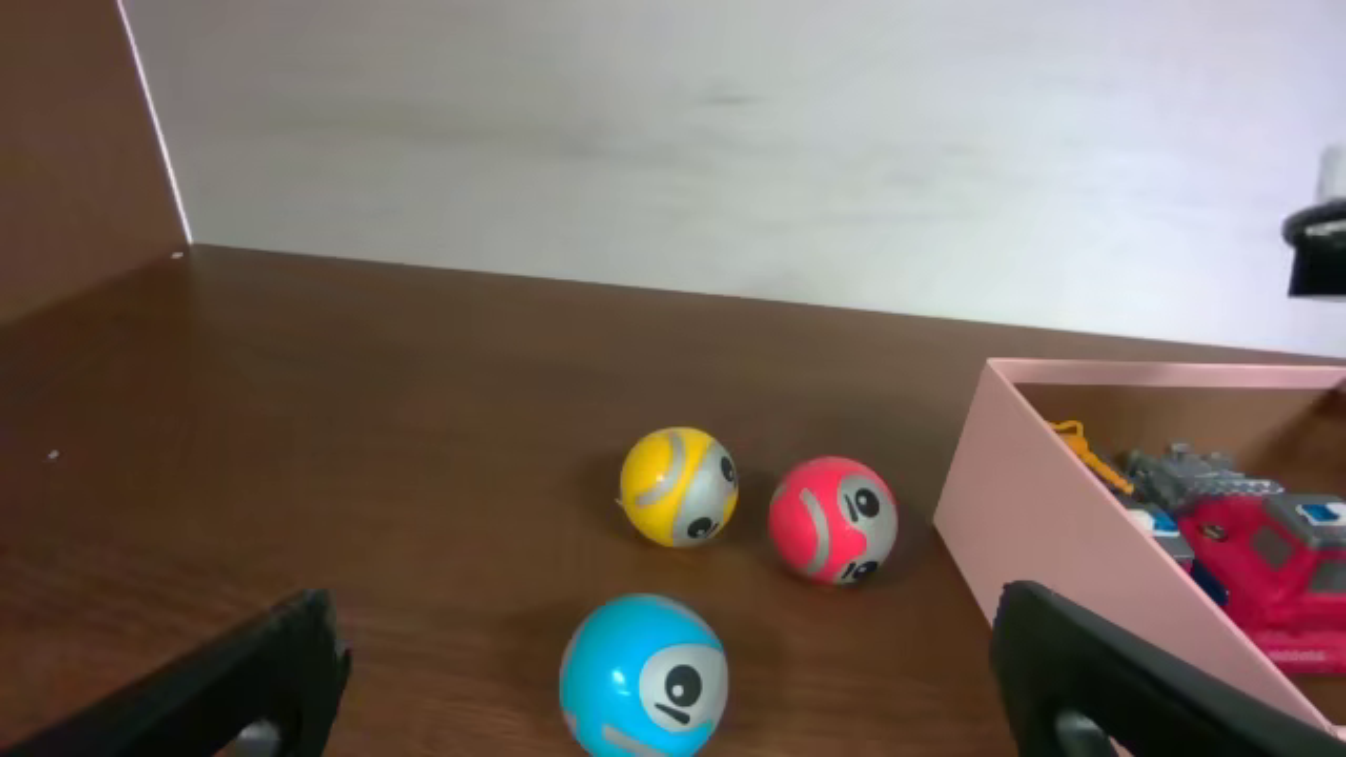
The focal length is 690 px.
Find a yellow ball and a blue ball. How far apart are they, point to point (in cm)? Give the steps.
Yellow ball: at (680, 476), depth ≈ 31.9 cm
Blue ball: at (642, 663), depth ≈ 22.0 cm
Offset across the image ≈ 4.8 cm
Depth offset = 31.9 - 22.0 = 9.9 cm
Total distance = √(offset across the image² + depth offset²) = √(4.8² + 9.9²) = 11.0 cm
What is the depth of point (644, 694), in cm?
21.7
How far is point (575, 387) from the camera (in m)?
0.482
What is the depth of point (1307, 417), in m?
0.345
